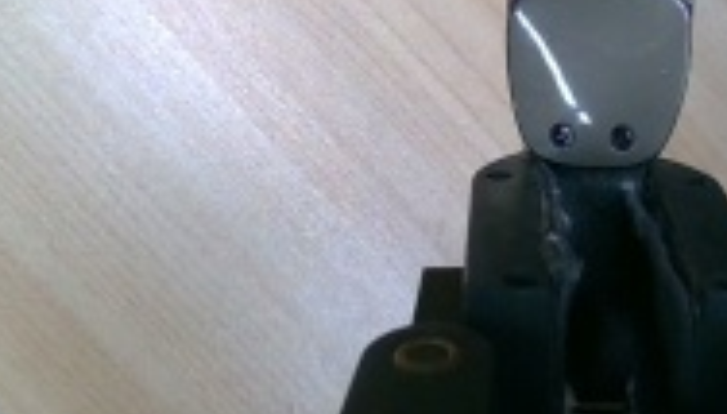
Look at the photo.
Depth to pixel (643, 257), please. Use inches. 3.5 in.
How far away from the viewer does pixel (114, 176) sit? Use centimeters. 19.4 cm.
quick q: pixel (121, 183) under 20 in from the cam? Yes.
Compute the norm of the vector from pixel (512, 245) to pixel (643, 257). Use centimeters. 1.6 cm.
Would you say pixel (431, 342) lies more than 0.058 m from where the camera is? Yes.
